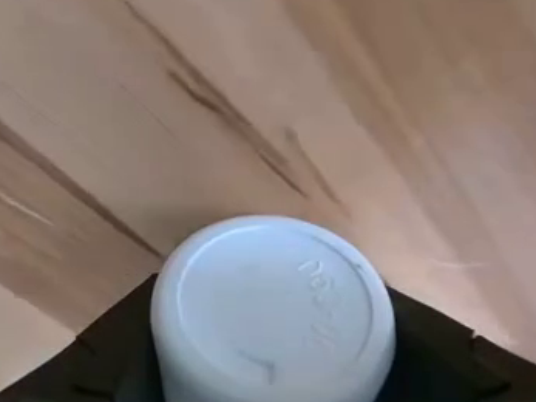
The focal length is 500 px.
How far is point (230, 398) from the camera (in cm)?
7.1
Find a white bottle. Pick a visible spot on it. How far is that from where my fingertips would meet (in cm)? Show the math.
Where the fingertips would meet: pixel (270, 291), depth ≈ 10.9 cm
White bottle: pixel (271, 314), depth ≈ 7.9 cm
Forward = object depth - fingertip depth = 7.9 - 10.9 = -3.0 cm
Right of the fingertips ≈ -0.3 cm
Down from the fingertips ≈ -0.1 cm
Straight-line distance = √(forward² + right² + down²) = √((-3.0)² + (-0.3)² + (-0.1)²) = 3.0 cm
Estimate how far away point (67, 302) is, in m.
0.14
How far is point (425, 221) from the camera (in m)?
0.11
